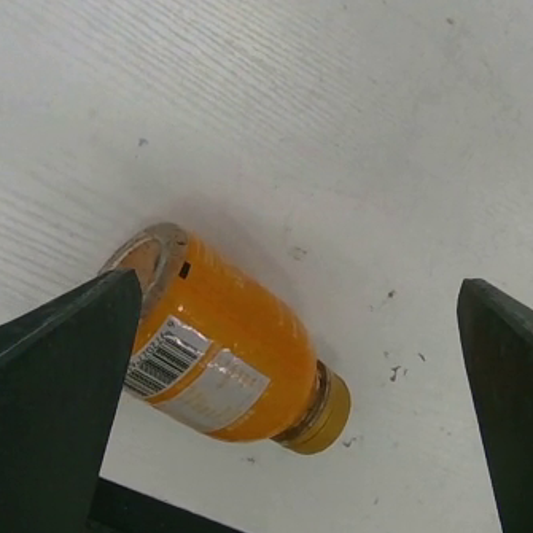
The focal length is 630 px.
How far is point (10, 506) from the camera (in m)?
0.09
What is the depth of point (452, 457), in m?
0.34
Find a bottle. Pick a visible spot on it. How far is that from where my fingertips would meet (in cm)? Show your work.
Where the fingertips would meet: at (295, 289), depth ≈ 14.9 cm
Bottle: at (221, 360), depth ≈ 22.5 cm
Ahead = object depth − fingertip depth = 22.5 − 14.9 = 7.6 cm
Right of the fingertips ≈ -2.9 cm
Down from the fingertips ≈ 3.4 cm
Straight-line distance = √(ahead² + right² + down²) = √(7.6² + (-2.9)² + 3.4²) = 8.8 cm
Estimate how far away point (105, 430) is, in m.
0.13
